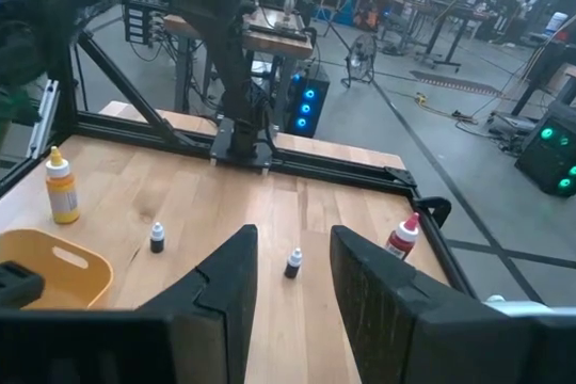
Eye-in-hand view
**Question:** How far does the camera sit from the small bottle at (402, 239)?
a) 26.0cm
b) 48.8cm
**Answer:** b

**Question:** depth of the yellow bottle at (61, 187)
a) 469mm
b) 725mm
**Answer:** a

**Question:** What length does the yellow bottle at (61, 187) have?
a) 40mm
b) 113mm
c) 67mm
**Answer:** b

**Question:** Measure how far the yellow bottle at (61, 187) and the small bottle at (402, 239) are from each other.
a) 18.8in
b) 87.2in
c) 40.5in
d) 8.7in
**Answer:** a

